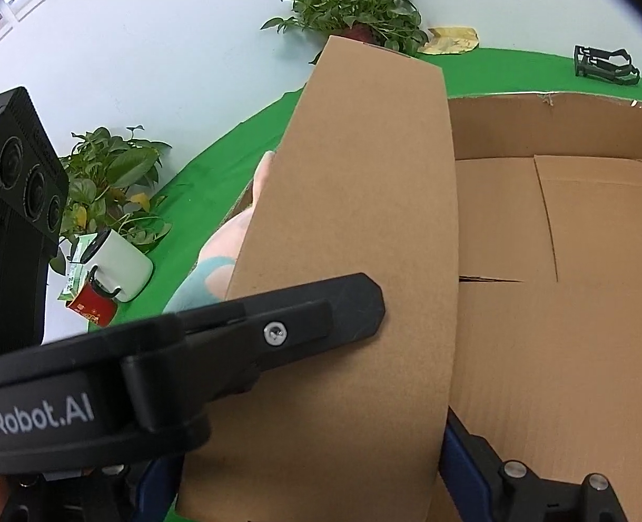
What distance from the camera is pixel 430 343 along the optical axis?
0.346ft

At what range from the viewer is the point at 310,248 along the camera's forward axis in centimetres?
11.7

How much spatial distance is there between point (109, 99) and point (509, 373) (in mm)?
1040

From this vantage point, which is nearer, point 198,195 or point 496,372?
point 496,372

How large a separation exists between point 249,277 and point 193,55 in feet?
3.258

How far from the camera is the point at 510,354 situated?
0.173 m

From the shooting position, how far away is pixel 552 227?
0.219m

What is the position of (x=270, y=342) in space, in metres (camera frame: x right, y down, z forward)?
(-0.012, 0.019, 0.076)

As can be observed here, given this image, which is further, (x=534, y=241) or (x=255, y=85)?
(x=255, y=85)

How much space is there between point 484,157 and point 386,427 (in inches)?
13.20

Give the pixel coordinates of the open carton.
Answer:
(600, 368)

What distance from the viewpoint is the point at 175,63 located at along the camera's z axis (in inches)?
30.32

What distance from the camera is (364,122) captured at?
0.497 ft

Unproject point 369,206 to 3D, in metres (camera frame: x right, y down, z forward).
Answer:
(0.019, -0.022, 0.128)

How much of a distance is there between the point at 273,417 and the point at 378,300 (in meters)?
0.049

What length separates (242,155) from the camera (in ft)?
2.314

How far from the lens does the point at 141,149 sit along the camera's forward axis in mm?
595

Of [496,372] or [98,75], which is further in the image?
[98,75]
